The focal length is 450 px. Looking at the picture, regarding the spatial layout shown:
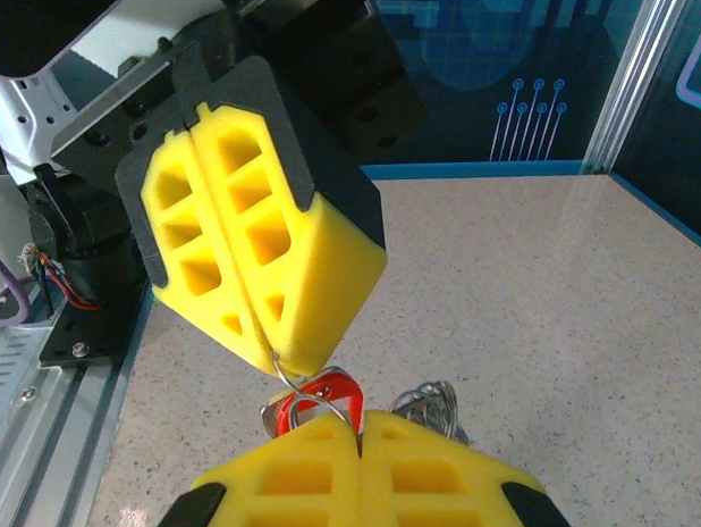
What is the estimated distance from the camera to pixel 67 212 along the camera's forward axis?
1.183ft

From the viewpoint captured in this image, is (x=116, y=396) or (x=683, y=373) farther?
(x=683, y=373)

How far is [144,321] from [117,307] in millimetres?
31

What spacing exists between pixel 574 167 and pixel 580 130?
0.07 m

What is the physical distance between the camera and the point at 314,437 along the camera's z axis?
78 mm

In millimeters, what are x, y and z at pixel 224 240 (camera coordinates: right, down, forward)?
(-29, -5, 103)

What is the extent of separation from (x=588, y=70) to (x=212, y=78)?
2.652 ft

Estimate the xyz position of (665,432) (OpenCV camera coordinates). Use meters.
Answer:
(0.266, 0.142, 0.366)

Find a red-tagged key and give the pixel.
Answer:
(321, 392)

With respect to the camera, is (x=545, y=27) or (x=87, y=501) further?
(x=545, y=27)

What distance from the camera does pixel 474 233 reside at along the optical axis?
600mm

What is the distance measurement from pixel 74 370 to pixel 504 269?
0.46 m

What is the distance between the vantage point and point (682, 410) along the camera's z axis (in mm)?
384

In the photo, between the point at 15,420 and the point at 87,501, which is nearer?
the point at 87,501

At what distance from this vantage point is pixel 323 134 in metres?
0.12

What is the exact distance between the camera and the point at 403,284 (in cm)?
50.7

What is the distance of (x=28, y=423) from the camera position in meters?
0.35

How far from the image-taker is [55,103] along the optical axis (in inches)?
13.81
